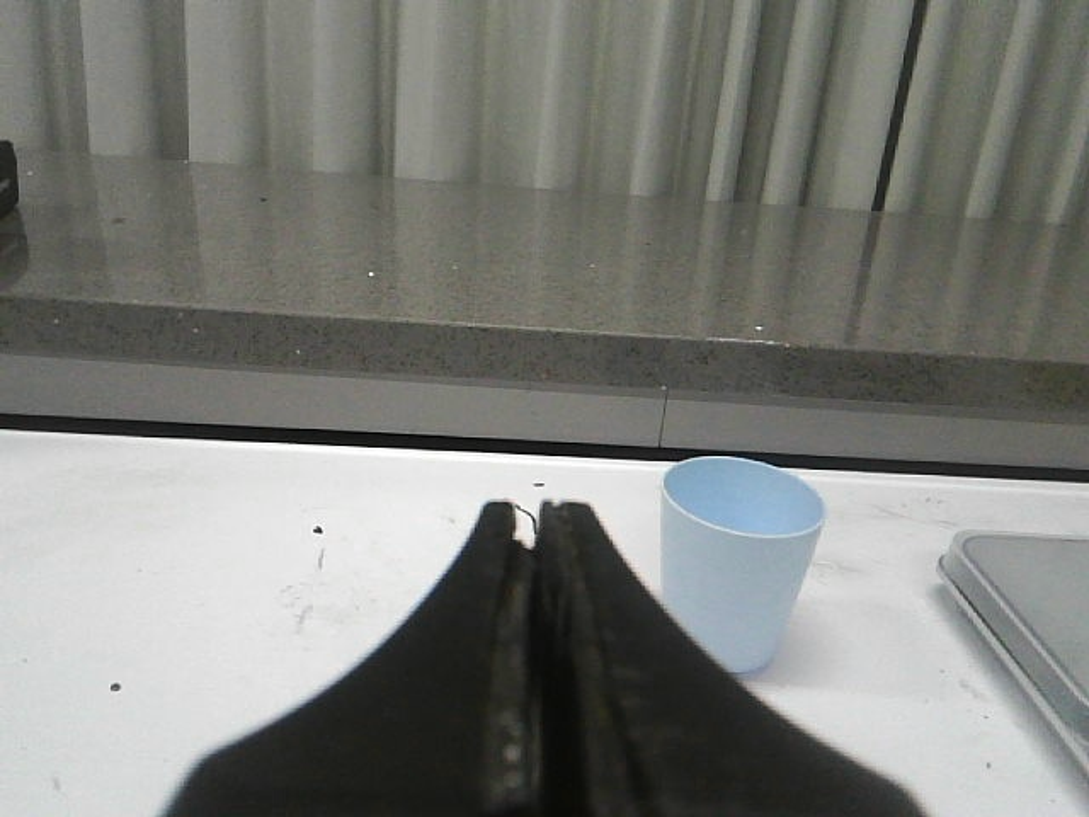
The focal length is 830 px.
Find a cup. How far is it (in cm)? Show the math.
Location: (739, 586)
Opposite edges: (662, 539), (800, 583)
Apparent span = sqrt((800 - 662)^2 + (583 - 539)^2) = 145 px
True span: about 6.4 cm
Depth = focal length * true span / apparent span = 830 * 6.4 / 145 = 36.6 cm
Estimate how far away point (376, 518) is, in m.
0.503
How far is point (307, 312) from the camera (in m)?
0.564
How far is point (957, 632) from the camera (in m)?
0.441
